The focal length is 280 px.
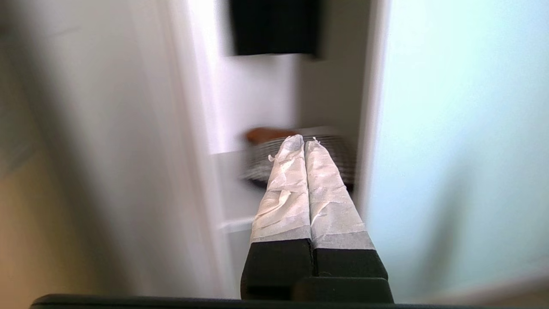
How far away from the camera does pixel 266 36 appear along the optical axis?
0.989m

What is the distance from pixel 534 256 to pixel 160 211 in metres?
1.322

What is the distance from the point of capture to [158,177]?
0.560m

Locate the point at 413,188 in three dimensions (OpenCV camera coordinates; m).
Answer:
(0.394, 0.082, 0.780)

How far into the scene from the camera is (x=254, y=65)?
1062mm

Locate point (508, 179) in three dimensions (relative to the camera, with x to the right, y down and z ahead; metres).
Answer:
(0.720, 0.063, 0.845)

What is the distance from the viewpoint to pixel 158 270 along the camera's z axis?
2.149 ft

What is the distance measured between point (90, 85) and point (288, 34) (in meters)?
0.713

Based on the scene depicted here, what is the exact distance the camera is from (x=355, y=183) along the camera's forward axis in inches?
29.69

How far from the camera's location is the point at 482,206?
87.1 cm

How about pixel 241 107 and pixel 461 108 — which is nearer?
pixel 461 108

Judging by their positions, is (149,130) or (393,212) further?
(393,212)

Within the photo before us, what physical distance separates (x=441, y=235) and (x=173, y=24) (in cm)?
95.2

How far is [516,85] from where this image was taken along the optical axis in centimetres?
71.1

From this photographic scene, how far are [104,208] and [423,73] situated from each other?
752mm

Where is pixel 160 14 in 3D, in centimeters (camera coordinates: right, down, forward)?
(-18.0, -23.3, 45.1)

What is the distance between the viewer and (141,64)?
0.470 metres

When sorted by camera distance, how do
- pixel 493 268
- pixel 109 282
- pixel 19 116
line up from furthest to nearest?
pixel 493 268 → pixel 109 282 → pixel 19 116

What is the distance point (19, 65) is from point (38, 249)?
0.345 m

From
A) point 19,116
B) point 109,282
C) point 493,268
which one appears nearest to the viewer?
point 19,116

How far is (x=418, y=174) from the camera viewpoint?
76.3 centimetres

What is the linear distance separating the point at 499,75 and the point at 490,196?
38.0cm

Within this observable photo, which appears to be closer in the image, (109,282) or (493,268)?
(109,282)
